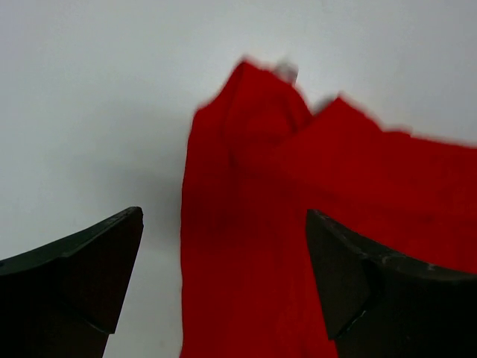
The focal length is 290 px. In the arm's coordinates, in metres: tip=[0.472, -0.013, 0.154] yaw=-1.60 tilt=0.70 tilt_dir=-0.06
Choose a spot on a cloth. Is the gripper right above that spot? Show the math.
Cloth: pixel (267, 160)
Going straight down, the gripper lands at: (224, 173)
Error right in the image: about 0.040 m
Error up in the image: about 0.013 m
Image right, in the arm's axes = (cos(yaw), sin(yaw)) = (cos(-1.60), sin(-1.60)) = (-0.029, -1.000)
Image up, in the arm's axes = (-sin(yaw), cos(yaw)) = (1.000, -0.029)
Move = error right * image right + error up * image up = 0.040 * (-0.029, -1.000) + 0.013 * (1.000, -0.029) = (0.012, -0.040) m
New position = tip + move = (0.472, -0.013) + (0.012, -0.040) = (0.484, -0.053) m
Length of the move = sqrt(0.012^2 + (-0.040)^2) = 0.042 m
Lined up (within 0.02 m)? 0.042 >= 0.02, so no
